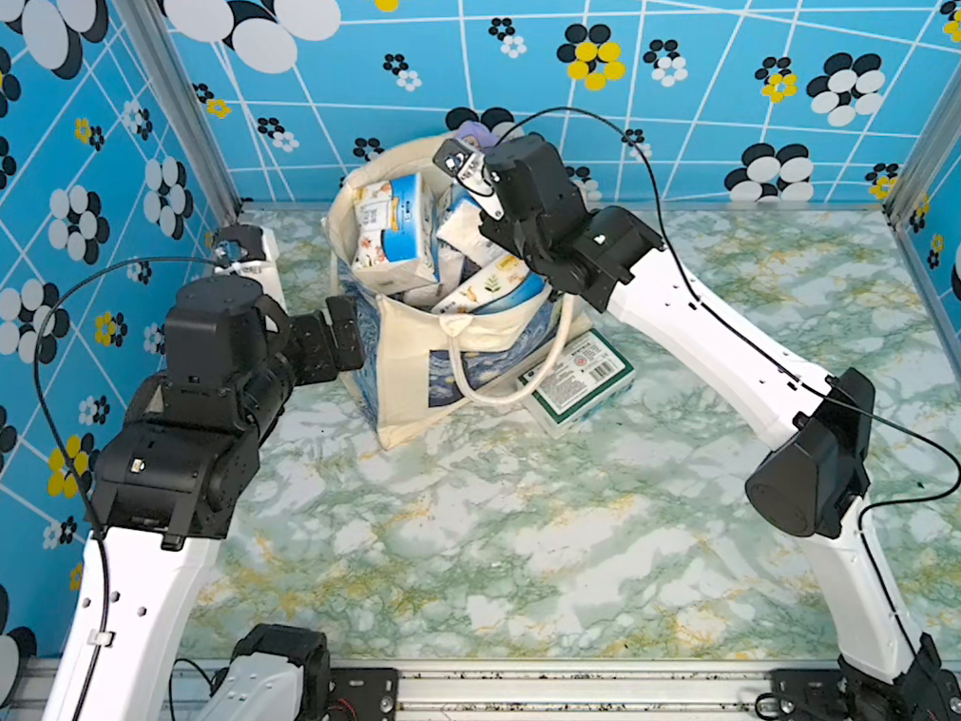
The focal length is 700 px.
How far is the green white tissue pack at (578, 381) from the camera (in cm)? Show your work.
Actual size: about 14.4 cm
Edges: (542, 417), (614, 345)
Apparent size = sqrt((614 - 542)^2 + (417 - 345)^2) = 102 px
Depth = focal length * actual size / apparent size = 700 * 14.4 / 102 = 98.8 cm
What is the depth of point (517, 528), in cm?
88.1
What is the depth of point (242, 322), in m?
0.476
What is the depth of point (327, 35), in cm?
101.6
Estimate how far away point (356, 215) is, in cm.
85.2
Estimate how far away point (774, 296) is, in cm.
110.9
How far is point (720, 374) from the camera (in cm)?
55.8
